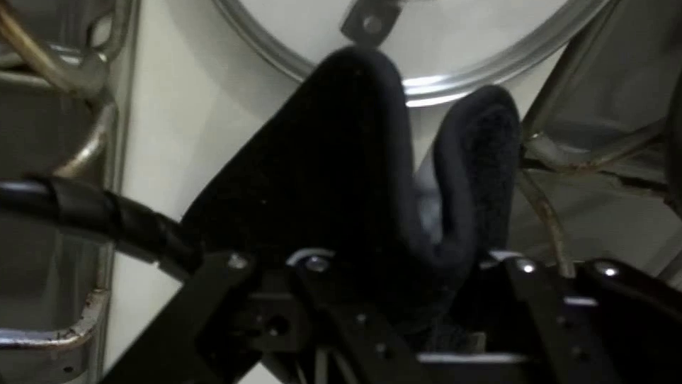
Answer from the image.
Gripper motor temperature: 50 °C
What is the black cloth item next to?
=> a round lid
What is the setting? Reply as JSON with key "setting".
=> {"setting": "stovetop"}
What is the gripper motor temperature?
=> 50 °C
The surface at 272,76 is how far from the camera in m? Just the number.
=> 0.202
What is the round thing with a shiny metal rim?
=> a lid
